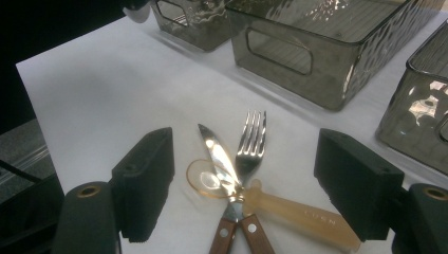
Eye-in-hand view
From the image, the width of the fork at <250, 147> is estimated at 0.023 m.
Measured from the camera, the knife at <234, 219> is 0.170 m away.
